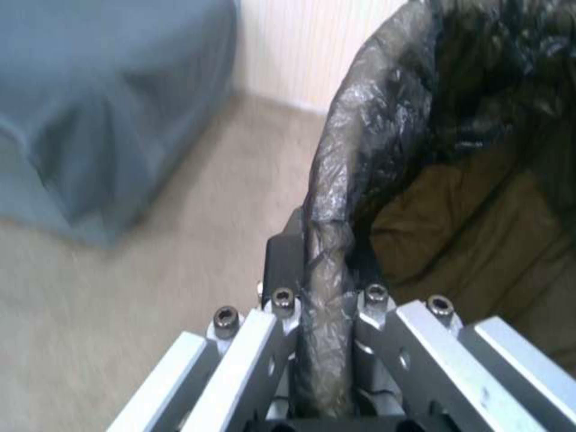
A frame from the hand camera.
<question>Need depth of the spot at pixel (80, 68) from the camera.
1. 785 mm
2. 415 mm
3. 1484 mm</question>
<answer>2</answer>
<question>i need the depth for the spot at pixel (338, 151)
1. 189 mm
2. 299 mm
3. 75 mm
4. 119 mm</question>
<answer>4</answer>
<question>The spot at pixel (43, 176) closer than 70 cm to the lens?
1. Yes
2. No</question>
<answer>1</answer>
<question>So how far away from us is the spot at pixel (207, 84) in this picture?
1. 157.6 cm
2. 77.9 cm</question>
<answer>2</answer>
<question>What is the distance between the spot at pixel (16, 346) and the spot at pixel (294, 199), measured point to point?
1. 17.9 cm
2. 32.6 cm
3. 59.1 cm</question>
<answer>3</answer>
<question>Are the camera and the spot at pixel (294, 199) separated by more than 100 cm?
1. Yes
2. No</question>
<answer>2</answer>
